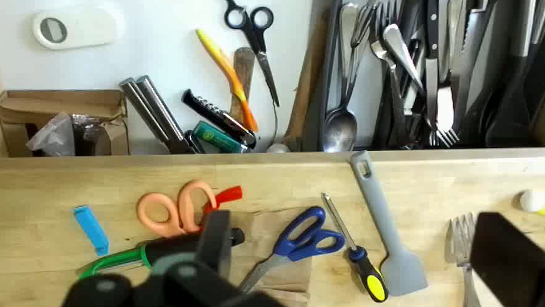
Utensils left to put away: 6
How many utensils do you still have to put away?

I still have 6 utensils to put away.

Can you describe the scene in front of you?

I'm looking down at an open drawer full of utensils and odds and ends, next to a light wooden surface. The drawer holds cutlery, black-handled scissors and a small cardboard box, among other things. On the wood lie more scissors, a screwdriver, a grey spatula and a fork.

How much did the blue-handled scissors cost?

I can't tell from the image.

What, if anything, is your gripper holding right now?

Nothing that I can clearly see.

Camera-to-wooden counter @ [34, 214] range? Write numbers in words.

Four hundred sixty-six millimetres

